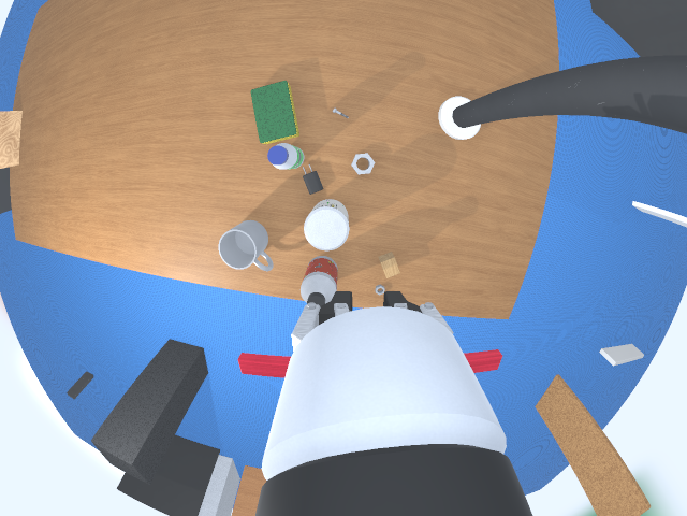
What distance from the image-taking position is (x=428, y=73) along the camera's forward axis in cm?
43.3

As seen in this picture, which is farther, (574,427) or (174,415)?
(574,427)

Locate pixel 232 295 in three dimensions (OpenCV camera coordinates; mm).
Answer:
(-568, 189, 1289)

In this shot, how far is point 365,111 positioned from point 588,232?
162.6 cm

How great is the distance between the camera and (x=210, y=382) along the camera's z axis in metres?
1.514

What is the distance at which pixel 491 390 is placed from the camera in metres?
1.549

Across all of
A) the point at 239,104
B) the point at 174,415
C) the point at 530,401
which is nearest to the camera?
the point at 239,104

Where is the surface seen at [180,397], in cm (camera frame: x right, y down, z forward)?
(-85.4, 73.0, 110.2)

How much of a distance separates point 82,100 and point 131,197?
38.5cm

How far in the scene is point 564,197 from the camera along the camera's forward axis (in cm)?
110.0

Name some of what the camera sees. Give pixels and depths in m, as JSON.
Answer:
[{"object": "plug", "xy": [312, 182], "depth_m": 0.493}, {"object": "mug", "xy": [243, 247], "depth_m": 0.552}, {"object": "can", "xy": [327, 225], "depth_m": 0.428}, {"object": "bottle", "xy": [320, 281], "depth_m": 0.458}, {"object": "block", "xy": [389, 264], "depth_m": 0.528}, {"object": "nut", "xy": [369, 161], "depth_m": 0.478}]

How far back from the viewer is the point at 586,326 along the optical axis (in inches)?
54.99

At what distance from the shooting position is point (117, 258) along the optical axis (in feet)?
1.855

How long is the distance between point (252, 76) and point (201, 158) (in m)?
0.202

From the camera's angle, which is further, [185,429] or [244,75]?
[185,429]

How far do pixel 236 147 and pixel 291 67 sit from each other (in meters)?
0.198

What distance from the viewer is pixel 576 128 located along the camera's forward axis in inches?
37.99

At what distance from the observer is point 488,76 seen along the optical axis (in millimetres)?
426
